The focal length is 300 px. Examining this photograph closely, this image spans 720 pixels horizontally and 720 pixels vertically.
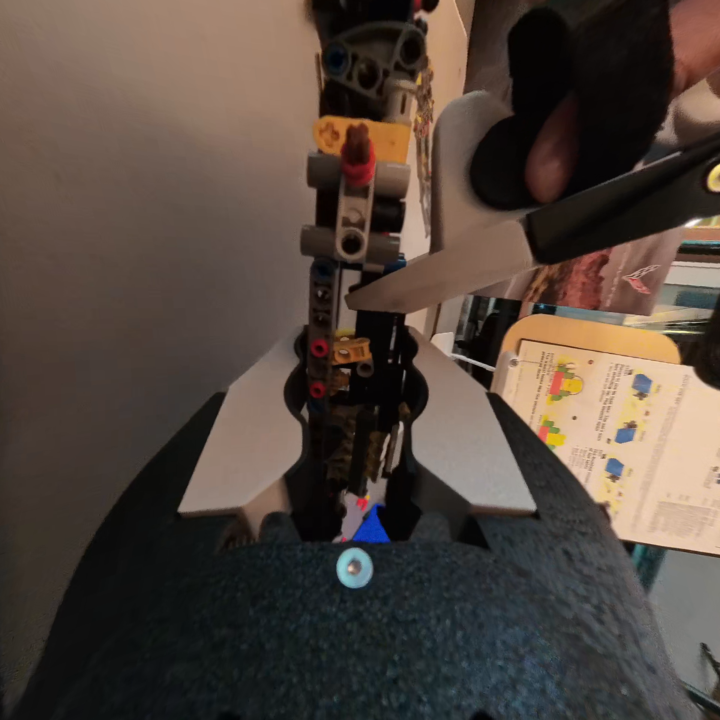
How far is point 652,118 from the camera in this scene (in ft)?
0.24

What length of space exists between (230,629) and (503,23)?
1.826 feet

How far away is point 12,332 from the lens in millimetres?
106

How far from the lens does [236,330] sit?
0.18 m

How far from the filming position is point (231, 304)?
17.7cm

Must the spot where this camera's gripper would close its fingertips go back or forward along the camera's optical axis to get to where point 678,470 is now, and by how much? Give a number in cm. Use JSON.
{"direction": "forward", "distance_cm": 29.8}

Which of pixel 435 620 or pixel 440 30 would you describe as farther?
pixel 440 30

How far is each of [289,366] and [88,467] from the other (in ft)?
0.36

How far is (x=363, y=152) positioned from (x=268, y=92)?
0.15m

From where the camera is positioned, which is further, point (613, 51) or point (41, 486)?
point (41, 486)

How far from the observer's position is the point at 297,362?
4.19 inches

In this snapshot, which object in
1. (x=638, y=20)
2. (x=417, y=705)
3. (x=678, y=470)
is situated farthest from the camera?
(x=678, y=470)

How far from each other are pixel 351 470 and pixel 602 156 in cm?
13.5

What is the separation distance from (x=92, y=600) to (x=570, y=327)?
0.53 meters

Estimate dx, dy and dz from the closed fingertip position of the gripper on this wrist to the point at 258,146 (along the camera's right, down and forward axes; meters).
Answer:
(-0.056, -0.104, 0.016)

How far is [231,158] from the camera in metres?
0.16

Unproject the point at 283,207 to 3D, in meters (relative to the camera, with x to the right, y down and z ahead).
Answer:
(-0.049, -0.097, 0.192)

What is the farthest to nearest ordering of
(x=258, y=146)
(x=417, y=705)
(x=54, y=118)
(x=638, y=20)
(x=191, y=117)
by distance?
1. (x=258, y=146)
2. (x=191, y=117)
3. (x=54, y=118)
4. (x=638, y=20)
5. (x=417, y=705)

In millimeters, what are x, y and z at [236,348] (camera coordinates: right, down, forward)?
(-76, -7, 186)

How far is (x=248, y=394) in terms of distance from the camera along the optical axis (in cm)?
9.2

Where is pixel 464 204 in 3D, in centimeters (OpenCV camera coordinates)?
(3.4, -5.0, 9.8)

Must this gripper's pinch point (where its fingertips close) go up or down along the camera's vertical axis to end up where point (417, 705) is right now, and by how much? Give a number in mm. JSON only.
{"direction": "down", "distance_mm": 58}

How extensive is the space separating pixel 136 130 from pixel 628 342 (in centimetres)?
56.9

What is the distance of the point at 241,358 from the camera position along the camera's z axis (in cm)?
19.1

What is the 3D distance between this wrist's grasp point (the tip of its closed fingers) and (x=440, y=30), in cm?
35.9

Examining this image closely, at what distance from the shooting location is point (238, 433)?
79mm

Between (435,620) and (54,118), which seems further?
(54,118)
